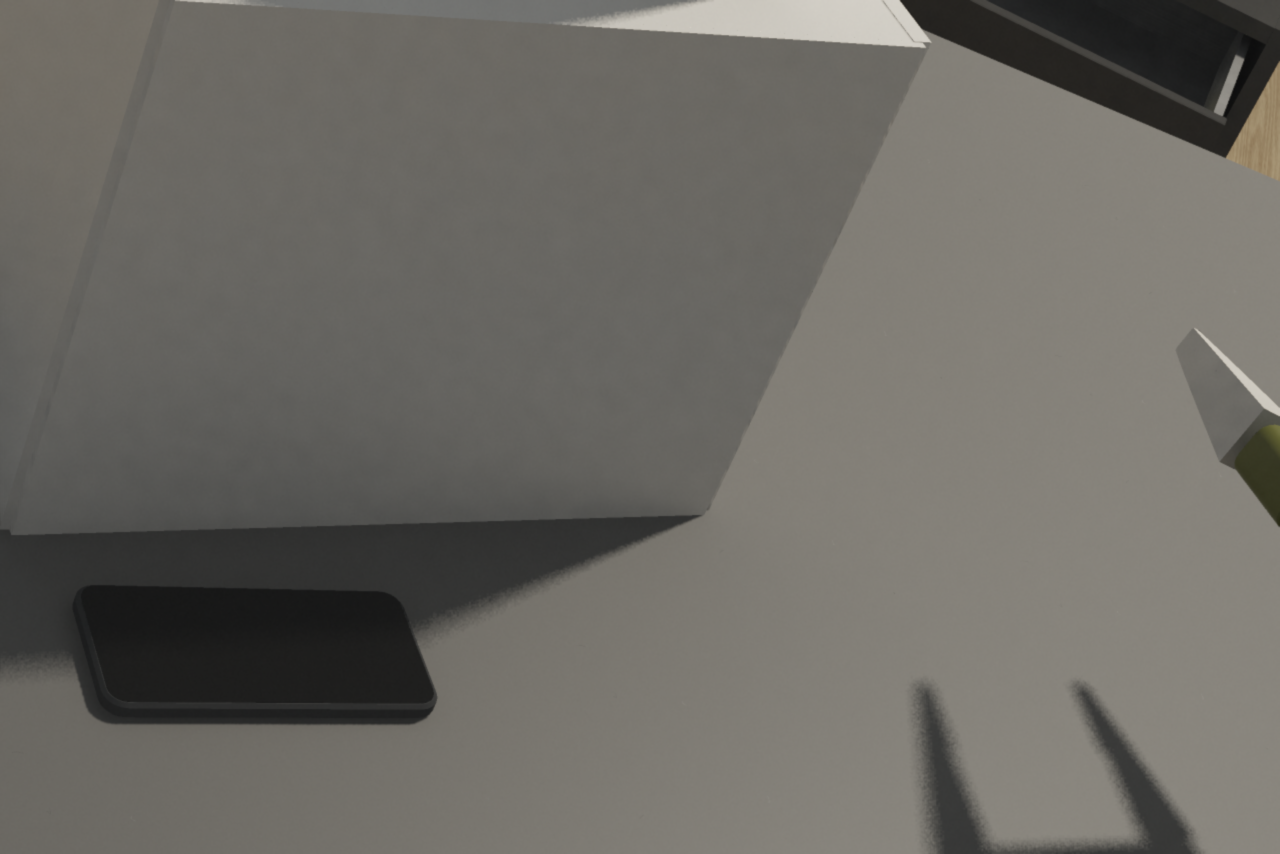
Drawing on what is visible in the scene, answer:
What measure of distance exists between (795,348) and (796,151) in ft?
0.95

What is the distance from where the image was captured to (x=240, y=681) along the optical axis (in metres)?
1.29

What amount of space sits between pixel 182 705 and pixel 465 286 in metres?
0.21

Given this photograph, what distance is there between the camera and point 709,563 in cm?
146.6

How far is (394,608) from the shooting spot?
1.35 m

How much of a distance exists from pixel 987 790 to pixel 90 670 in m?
0.40

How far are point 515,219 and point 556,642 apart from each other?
0.20 meters

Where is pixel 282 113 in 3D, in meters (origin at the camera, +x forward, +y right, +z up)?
(1.222, -0.137, 0.120)

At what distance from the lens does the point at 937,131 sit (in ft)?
6.09

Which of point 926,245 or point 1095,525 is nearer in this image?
point 1095,525

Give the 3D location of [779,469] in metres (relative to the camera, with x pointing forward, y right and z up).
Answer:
(1.542, 0.068, -0.021)

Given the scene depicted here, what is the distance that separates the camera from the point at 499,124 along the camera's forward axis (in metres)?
1.27

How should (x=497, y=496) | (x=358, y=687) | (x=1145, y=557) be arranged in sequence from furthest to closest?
(x=1145, y=557) > (x=497, y=496) > (x=358, y=687)

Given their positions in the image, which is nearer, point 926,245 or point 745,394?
point 745,394

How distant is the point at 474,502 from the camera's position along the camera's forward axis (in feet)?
4.66

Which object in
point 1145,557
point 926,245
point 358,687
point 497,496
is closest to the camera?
point 358,687

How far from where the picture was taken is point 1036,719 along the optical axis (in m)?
1.46

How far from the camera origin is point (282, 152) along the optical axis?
4.053 feet

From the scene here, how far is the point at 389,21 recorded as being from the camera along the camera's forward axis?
3.976ft

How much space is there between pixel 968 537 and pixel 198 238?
470 mm

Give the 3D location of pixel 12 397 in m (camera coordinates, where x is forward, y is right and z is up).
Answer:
(1.303, -0.257, 0.012)

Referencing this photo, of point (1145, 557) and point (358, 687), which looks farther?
point (1145, 557)

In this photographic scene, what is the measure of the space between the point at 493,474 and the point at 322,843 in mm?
229
